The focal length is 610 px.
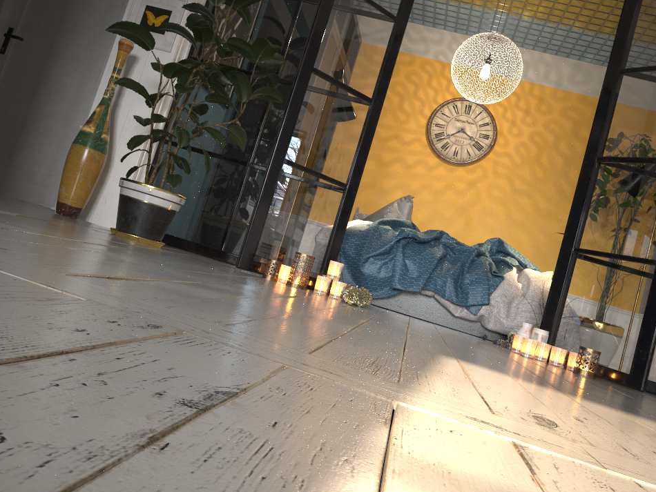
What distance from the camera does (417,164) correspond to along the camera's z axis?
6.39 metres

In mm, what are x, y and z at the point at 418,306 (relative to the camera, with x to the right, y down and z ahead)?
(608, 403, 4147)

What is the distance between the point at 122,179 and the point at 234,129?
663mm

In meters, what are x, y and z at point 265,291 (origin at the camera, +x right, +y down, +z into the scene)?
(-0.23, 0.17, 2.27)

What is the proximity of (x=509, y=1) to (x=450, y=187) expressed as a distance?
6.21ft

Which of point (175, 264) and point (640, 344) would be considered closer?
point (175, 264)

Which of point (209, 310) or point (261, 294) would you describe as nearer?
point (209, 310)

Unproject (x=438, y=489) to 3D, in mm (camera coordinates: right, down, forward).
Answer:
(91, 199, 512)

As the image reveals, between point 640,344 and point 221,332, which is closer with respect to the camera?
point 221,332

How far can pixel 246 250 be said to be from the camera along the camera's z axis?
3.36 meters

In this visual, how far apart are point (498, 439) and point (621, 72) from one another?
3385 mm

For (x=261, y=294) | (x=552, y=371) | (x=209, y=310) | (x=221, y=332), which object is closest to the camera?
(x=221, y=332)

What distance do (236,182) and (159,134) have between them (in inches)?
31.6

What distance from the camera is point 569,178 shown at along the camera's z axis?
243 inches

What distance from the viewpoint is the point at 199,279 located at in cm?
196

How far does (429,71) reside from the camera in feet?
21.1

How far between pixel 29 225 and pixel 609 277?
283cm

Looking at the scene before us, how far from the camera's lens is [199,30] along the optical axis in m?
3.20

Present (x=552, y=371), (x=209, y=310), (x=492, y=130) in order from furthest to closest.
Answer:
(x=492, y=130), (x=552, y=371), (x=209, y=310)

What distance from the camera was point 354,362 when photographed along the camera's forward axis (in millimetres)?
1114

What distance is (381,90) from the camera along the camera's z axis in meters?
3.75

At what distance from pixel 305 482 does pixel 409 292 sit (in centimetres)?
377

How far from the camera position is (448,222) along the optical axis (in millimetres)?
6295
